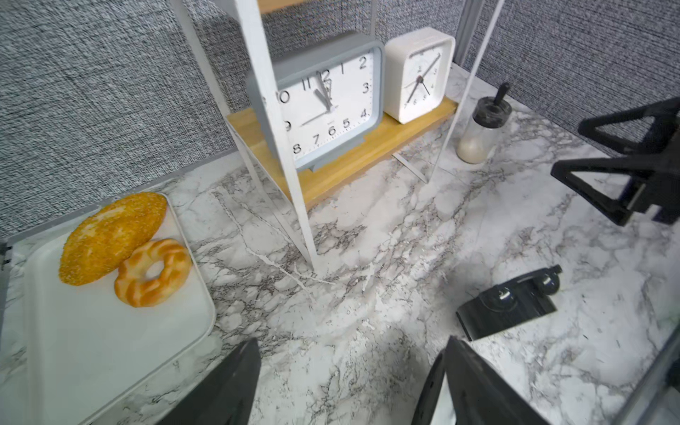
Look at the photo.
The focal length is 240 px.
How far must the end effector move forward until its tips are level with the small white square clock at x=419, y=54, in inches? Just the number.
10.2
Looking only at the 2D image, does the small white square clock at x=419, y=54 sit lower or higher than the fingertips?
higher
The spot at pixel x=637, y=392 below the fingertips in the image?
yes
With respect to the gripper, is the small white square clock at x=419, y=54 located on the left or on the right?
right
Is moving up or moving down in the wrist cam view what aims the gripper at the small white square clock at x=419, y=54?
up
